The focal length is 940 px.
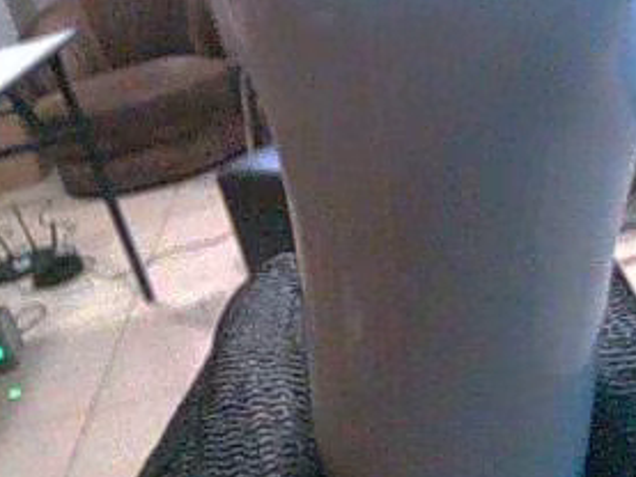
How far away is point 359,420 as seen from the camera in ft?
0.197

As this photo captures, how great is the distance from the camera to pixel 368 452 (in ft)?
0.200

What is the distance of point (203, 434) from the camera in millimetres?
67

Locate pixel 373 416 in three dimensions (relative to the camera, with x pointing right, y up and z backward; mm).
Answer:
(3, -11, -59)

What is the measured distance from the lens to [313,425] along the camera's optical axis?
65mm

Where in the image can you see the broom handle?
(448, 145)

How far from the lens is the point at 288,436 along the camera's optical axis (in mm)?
65

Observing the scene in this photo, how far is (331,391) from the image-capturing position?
0.200 ft

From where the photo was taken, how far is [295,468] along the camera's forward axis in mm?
63

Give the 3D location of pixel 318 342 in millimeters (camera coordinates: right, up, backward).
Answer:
(0, -7, -61)

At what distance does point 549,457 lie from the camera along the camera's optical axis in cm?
6.1
